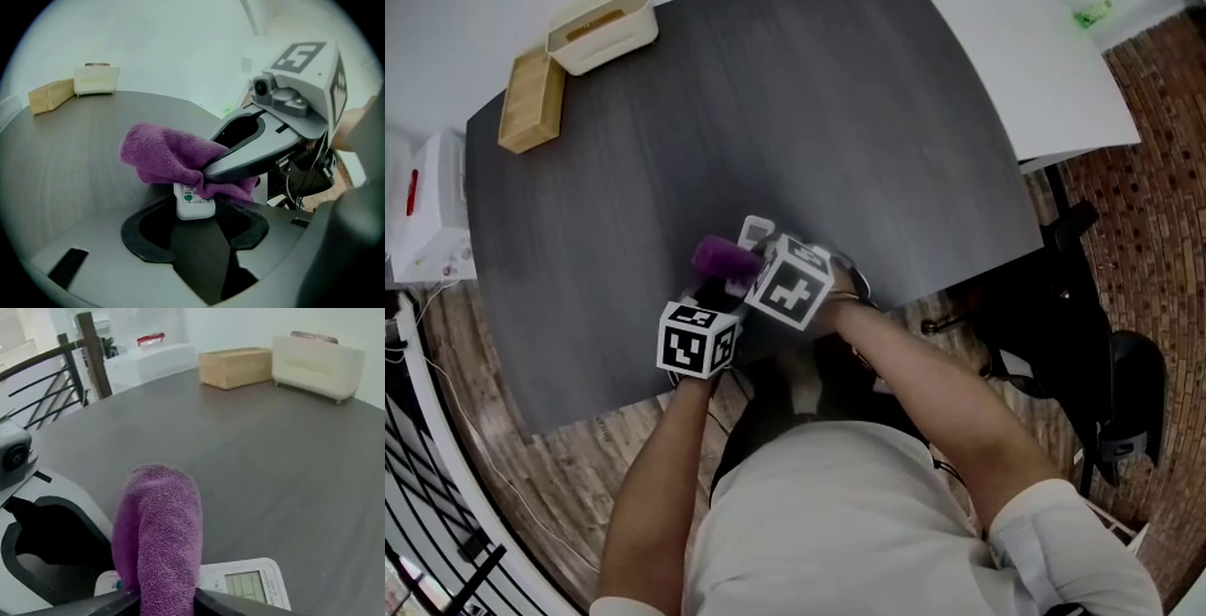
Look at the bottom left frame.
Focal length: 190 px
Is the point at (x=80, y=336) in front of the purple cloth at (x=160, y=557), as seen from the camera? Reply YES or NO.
NO

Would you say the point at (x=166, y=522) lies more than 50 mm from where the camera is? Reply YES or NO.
YES

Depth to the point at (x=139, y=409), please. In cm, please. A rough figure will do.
Close to 44 cm.

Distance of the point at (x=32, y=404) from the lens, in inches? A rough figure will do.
About 77 in.

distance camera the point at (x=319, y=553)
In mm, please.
Its depth is about 145 mm.

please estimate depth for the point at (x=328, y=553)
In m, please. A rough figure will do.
The camera is 0.14 m from the point at (x=328, y=553).

